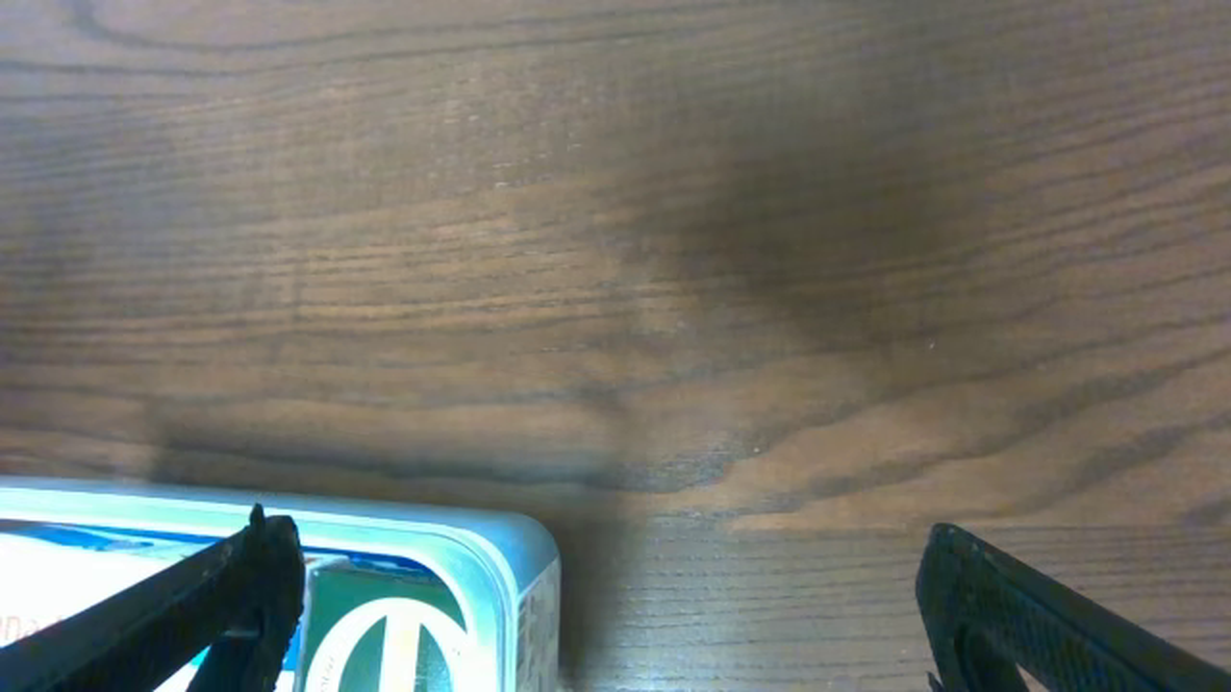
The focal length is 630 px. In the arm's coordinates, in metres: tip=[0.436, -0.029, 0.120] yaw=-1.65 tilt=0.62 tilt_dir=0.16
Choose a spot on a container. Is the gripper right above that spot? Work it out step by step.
Container: at (476, 583)
Going straight down, the gripper lands at: (672, 503)
Gap right in the picture ≈ -0.047 m
Gap up in the picture ≈ -0.016 m
Picture right, in the arm's axes = (cos(yaw), sin(yaw)) = (cos(-1.65), sin(-1.65)) = (-0.079, -0.997)
Picture up, in the arm's axes = (-sin(yaw), cos(yaw)) = (0.997, -0.079)
Move = gap right × picture right + gap up × picture up = -0.047 × (-0.079, -0.997) + (-0.016) × (0.997, -0.079) = (-0.012, 0.048) m
Target = tip + move = (0.436, -0.029) + (-0.012, 0.048) = (0.424, 0.019) m
Length of the move = √((-0.012)² + 0.048²) = 0.049 m
Lined up (within 0.02 m)? 0.049 ≥ 0.02, so no
